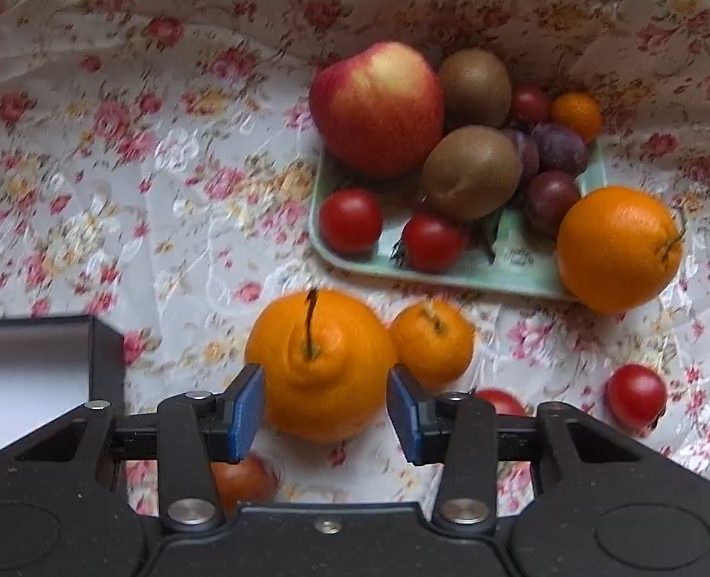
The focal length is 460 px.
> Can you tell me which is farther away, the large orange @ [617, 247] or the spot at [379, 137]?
spot at [379, 137]
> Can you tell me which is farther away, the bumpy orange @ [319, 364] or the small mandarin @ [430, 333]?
small mandarin
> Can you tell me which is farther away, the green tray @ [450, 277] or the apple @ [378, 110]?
green tray
